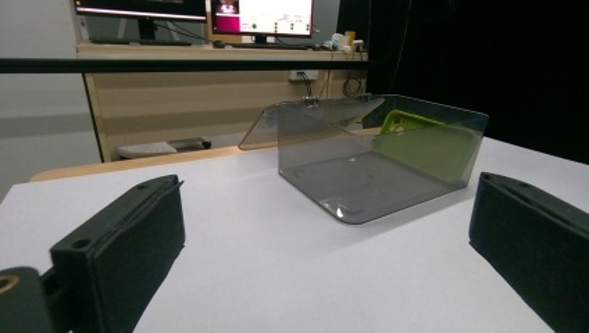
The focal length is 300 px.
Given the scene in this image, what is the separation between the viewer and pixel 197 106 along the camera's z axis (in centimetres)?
143.0

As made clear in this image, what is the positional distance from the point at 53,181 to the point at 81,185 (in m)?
0.041

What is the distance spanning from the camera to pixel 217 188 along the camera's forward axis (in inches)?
14.83

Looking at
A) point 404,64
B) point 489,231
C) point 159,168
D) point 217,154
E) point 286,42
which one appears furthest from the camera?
point 286,42

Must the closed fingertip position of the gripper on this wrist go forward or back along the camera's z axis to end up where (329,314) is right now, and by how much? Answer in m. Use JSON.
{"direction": "forward", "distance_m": 0.095}

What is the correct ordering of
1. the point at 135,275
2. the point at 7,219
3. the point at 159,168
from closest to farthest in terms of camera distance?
the point at 135,275, the point at 7,219, the point at 159,168

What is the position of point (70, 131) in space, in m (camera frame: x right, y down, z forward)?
(-0.886, -0.141, 1.178)

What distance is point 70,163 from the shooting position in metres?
1.218

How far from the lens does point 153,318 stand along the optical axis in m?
0.200

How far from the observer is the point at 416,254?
0.895 feet

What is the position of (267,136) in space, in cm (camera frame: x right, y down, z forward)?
(-4.4, -4.8, 48.1)

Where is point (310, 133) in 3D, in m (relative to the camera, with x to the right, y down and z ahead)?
(0.017, -0.036, 0.334)

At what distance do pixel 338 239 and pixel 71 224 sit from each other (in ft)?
0.855

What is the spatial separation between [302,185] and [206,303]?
7.42 inches

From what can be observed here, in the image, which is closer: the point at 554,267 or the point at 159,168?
the point at 554,267

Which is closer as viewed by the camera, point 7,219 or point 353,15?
point 7,219

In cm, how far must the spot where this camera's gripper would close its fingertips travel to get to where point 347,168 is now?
18.3

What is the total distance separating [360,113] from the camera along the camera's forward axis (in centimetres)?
48.8

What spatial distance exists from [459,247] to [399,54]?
1.260 metres

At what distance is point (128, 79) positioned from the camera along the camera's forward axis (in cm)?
123.7

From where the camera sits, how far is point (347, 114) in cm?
47.6

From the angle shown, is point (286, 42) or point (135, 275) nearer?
point (135, 275)

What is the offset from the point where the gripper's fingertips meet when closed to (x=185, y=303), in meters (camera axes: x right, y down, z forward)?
(-0.087, 0.089, 0.099)

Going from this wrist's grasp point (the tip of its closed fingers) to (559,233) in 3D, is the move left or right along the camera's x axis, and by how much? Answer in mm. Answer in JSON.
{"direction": "right", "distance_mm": 51}

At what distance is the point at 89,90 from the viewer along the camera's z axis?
1175 mm

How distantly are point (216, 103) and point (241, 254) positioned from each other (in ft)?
4.293

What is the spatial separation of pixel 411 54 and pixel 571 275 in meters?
1.440
